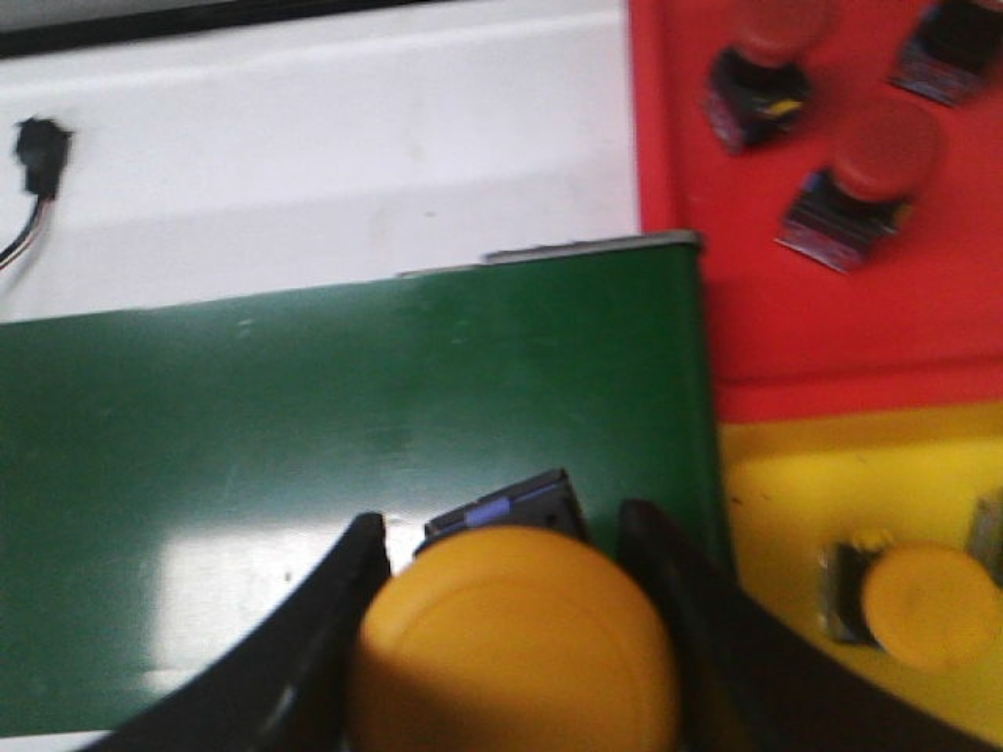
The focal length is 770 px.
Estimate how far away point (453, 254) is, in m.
0.360
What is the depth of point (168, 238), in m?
0.382
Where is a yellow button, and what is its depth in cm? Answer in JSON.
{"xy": [516, 643], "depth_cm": 7.9}
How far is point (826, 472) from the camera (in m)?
0.312
